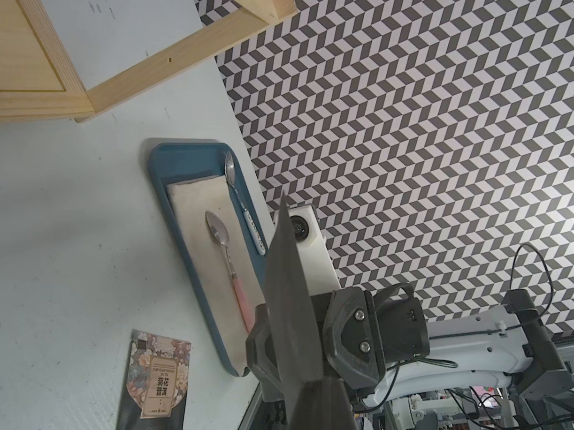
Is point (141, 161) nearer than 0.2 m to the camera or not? No
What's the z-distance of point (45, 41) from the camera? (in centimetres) 28.2 cm
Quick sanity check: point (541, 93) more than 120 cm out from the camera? No
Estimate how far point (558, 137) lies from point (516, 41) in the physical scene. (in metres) 0.187 m
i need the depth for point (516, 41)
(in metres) 0.540 m
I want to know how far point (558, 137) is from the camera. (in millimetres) 562 mm
